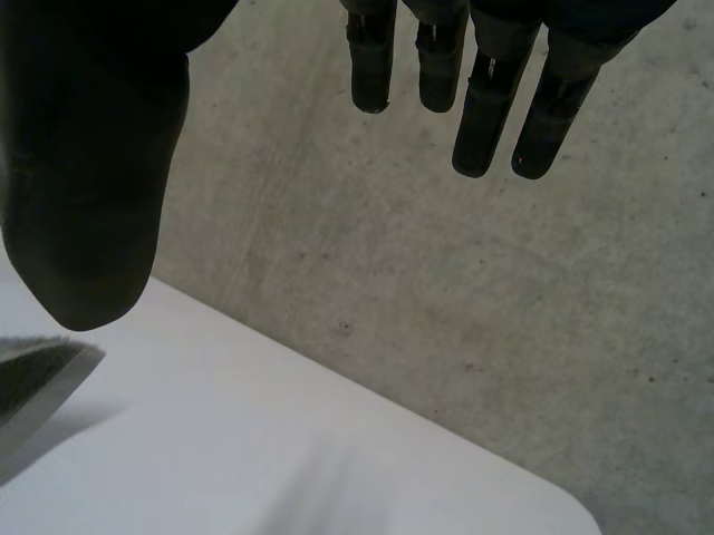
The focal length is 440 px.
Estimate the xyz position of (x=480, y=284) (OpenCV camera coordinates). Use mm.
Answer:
(192, 32, 663)

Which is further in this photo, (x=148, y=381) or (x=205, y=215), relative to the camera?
(x=205, y=215)

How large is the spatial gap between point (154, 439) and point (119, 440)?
3.1 cm

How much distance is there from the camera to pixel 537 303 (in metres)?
0.650

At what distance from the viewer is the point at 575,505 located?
635 mm

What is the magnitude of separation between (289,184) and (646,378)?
609 millimetres

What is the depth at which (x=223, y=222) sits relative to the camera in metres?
0.744

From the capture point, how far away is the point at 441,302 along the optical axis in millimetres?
679

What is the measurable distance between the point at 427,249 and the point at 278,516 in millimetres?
416

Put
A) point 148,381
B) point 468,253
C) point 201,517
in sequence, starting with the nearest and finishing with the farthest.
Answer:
point 201,517 < point 148,381 < point 468,253

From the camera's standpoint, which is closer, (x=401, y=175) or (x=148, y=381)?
(x=148, y=381)

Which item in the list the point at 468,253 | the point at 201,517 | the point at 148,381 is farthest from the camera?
the point at 468,253

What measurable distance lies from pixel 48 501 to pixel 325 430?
30.1cm

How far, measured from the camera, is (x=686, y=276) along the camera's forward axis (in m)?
0.605

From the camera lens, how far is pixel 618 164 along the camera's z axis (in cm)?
60.8

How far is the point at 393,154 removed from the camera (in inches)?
26.34

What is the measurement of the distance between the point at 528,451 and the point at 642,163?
0.455m

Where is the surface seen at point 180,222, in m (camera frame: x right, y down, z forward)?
(-0.300, -0.072, 0.762)

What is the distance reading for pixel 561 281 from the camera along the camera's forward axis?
0.640 metres

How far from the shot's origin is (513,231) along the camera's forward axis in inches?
25.40

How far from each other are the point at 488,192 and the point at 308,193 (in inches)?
10.89

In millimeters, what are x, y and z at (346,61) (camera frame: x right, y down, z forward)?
(-10, -308, 668)

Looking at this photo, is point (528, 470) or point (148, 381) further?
point (528, 470)
